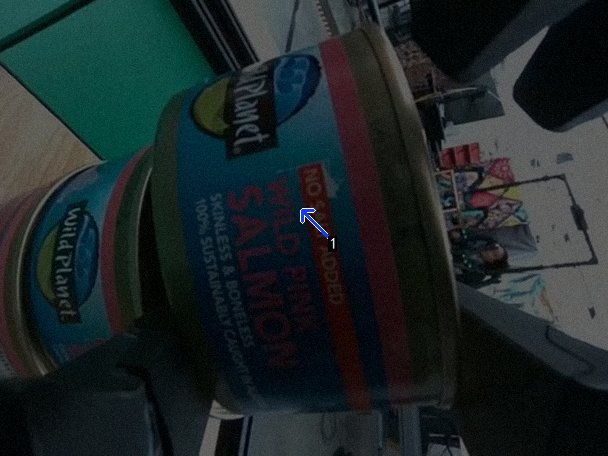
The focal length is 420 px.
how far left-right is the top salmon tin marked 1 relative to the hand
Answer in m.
left by 0.006m
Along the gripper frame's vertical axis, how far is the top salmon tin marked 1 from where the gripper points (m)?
up by 0.033m
